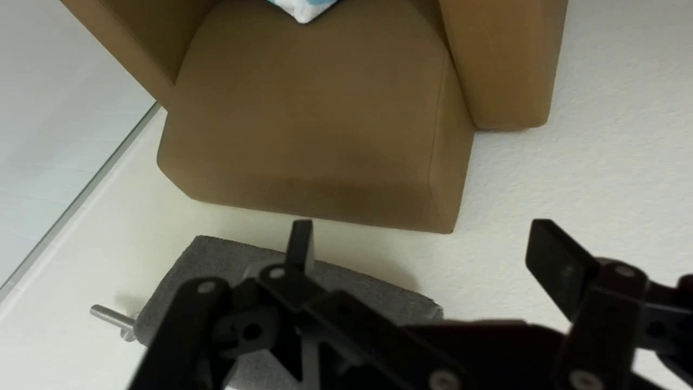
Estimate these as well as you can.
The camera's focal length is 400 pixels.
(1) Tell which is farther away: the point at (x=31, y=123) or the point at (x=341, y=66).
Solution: The point at (x=31, y=123)
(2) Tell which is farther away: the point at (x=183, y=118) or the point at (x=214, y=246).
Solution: The point at (x=183, y=118)
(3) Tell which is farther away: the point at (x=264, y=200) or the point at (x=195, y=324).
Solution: The point at (x=264, y=200)
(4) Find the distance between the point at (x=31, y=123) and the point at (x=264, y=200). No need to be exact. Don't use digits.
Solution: Seventy-nine centimetres
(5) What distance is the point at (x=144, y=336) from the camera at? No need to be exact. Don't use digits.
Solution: Fifty-four centimetres
